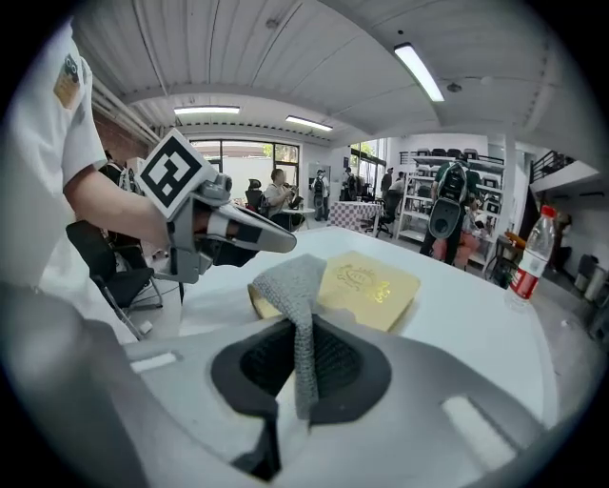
What depth would a depth sensor at the camera report for the point at (257, 172)? In feet, please. Digits only. Answer: 14
Tell which is farther away: the book at (369, 287) or the point at (327, 233). Answer: point at (327, 233)
Which one is closer up, the point at (321, 213) or the point at (308, 111)? Answer: point at (308, 111)
Estimate how far from the lens the point at (236, 143) is. In feet, please. Digits only. Answer: 12
Please report the distance between the lens and the point at (247, 142). In feet, please. Digits only. Answer: 13
Distance from the book at (369, 287) to the point at (321, 213)? In feet, please. Digits only. Answer: 14
